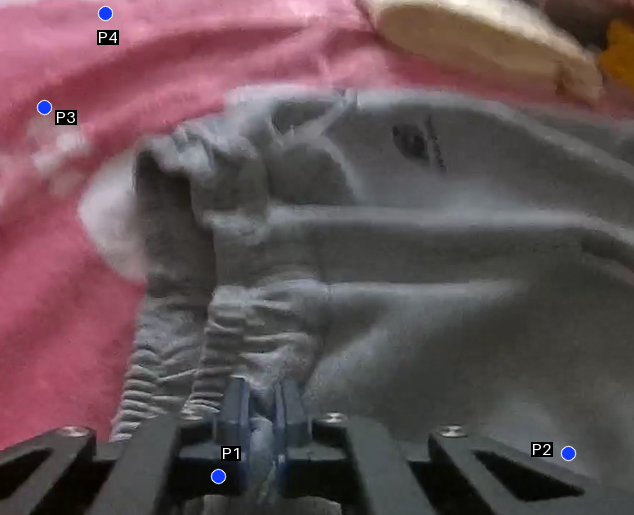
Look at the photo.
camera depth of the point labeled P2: 19 cm.
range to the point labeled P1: 10 cm.
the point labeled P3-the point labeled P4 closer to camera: The point labeled P3.
